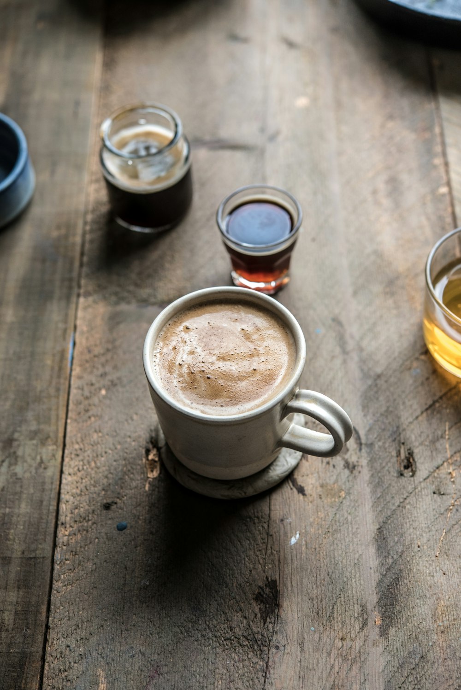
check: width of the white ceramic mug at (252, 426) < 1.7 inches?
no

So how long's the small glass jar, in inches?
3.4 inches

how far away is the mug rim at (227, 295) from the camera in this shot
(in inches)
21.4 inches

